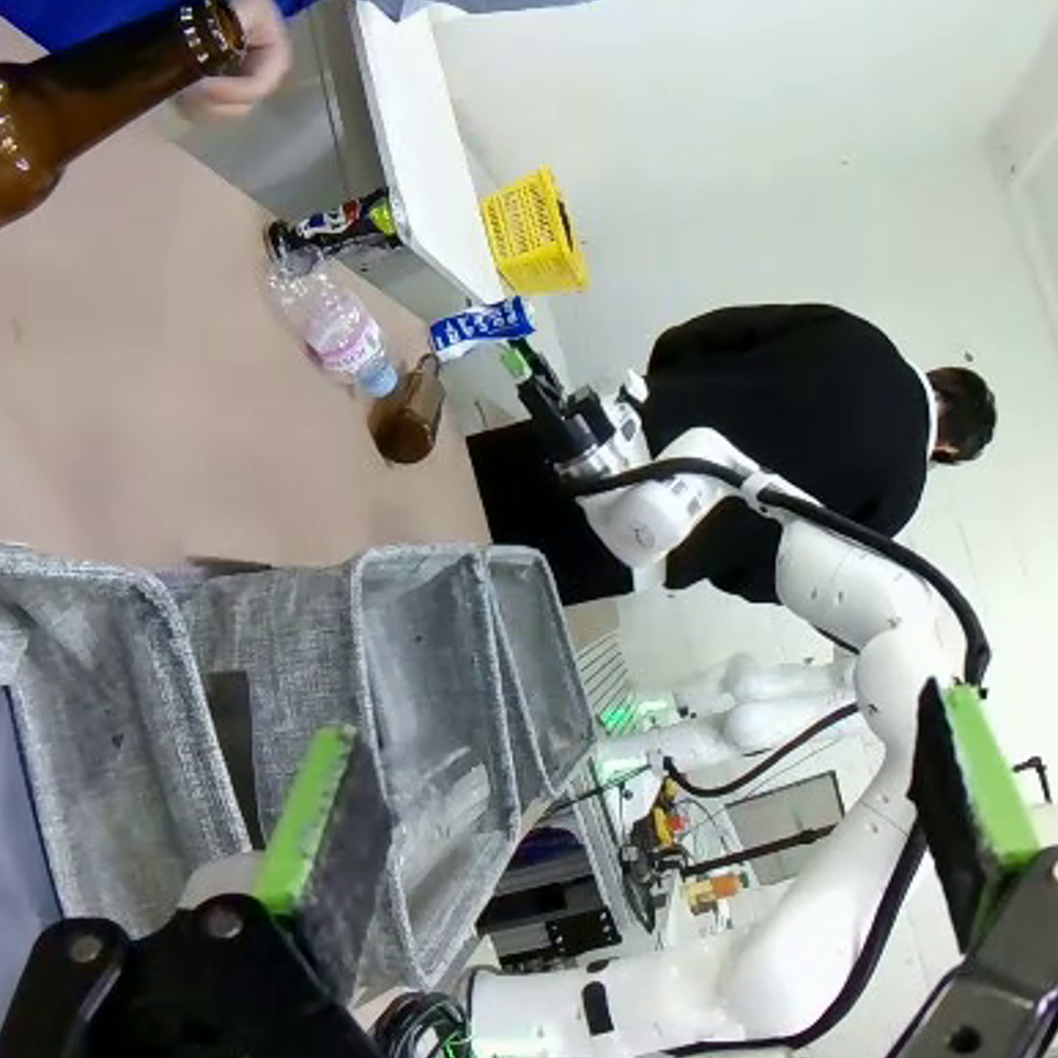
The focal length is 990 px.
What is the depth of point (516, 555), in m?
0.964
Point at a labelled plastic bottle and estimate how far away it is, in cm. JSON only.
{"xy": [324, 313], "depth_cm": 76.6}
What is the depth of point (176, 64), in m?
0.265
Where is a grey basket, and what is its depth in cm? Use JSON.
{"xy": [552, 656], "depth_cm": 106.6}
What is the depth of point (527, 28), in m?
2.341
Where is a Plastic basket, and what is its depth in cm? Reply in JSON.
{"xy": [533, 242], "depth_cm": 226.5}
